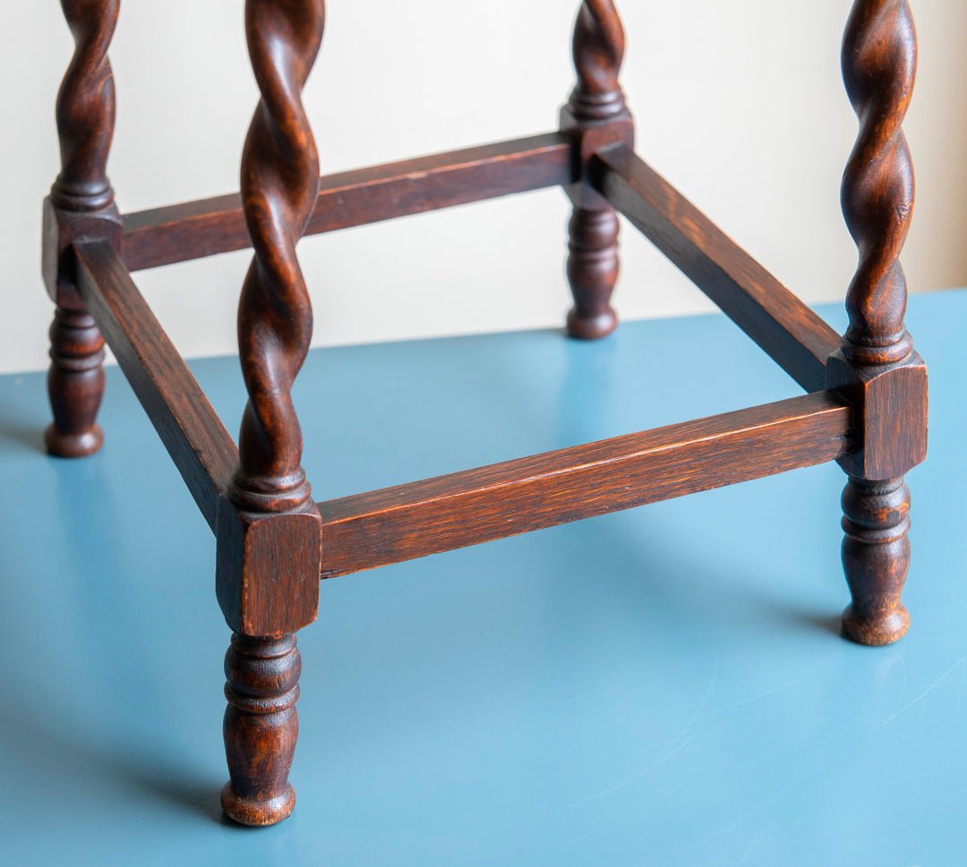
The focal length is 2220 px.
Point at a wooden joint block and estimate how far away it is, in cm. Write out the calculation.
Pixel: (268, 568)
Endpoints: (266, 513), (269, 636)
Span in pixels = √((269 − 266)² + (636 − 513)²) = 123 px
Physical span ≈ 4.9 cm
Distance from the camera = focal length × physical span / span in pixels = 2220 × 4.9 / 123 = 88.4 cm
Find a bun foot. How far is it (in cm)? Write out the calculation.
Pixel: (257, 807)
Endpoints: (221, 806), (294, 806)
Span in pixels = 294 − 221 = 73 px
Physical span ≈ 3.0 cm
Distance from the camera = focal length × physical span / span in pixels = 2220 × 3.0 / 73 = 91.2 cm
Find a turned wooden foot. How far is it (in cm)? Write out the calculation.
Pixel: (261, 726)
Endpoints: (256, 823), (264, 638)
Span in pixels = √((264 − 256)² + (823 − 638)²) = 185 px
Physical span ≈ 7.5 cm
Distance from the camera = focal length × physical span / span in pixels = 2220 × 7.5 / 185 = 90.0 cm
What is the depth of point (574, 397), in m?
1.226
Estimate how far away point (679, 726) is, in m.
0.961
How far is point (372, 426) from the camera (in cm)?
120.1
